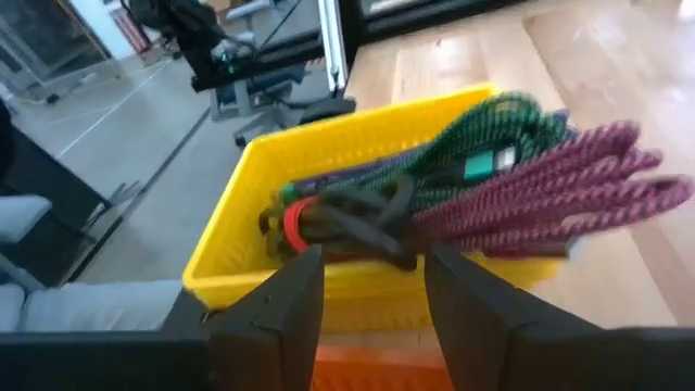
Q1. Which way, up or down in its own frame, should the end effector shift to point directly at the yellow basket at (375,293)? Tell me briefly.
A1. You'd move down.

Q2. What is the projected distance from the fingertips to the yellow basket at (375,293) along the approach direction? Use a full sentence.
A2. For the fingertips to be even with the yellow basket at (375,293), the arm must advance 2.0 cm.

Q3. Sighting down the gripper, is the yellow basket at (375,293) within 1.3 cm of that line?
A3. no

